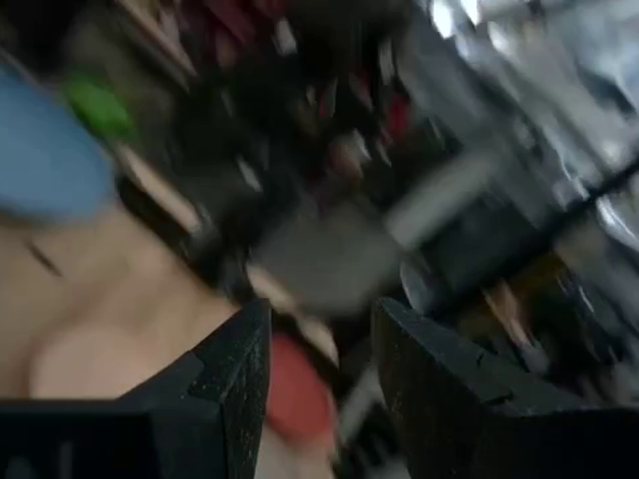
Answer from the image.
<question>Depth check: which is nearer the camera, the spot at x=240, y=288 or the spot at x=582, y=172?</question>
<answer>the spot at x=240, y=288</answer>
<question>Which of the two, the spot at x=471, y=24 or the spot at x=101, y=353, is further from the camera?</question>
<answer>the spot at x=471, y=24</answer>
<question>Which is further off, the spot at x=133, y=385 or the spot at x=537, y=331?</question>
<answer>the spot at x=537, y=331</answer>
<question>Quick one: depth of the spot at x=16, y=297?</question>
<answer>18 inches</answer>
<question>The spot at x=101, y=353 from the spot at x=240, y=288, distance?</question>
<answer>14 inches</answer>
<question>Roughly how far is the spot at x=471, y=24 from the spot at x=133, y=385 in the actual scene?</question>
<answer>167 inches</answer>
